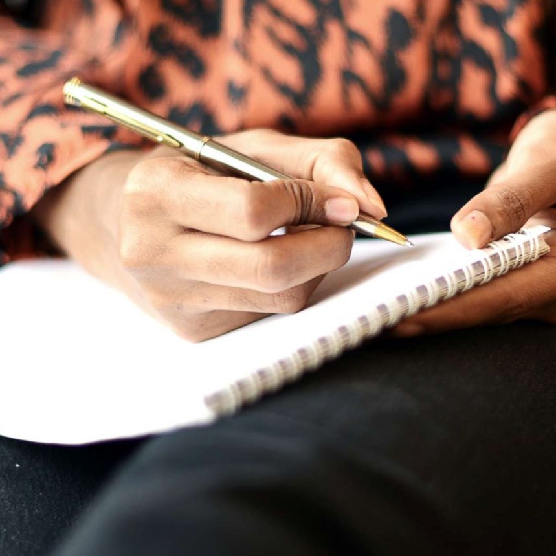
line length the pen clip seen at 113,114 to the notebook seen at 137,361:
91 millimeters
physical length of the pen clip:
48 millimeters
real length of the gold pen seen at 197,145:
135 millimeters
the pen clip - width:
4 millimeters
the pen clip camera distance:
453 millimeters
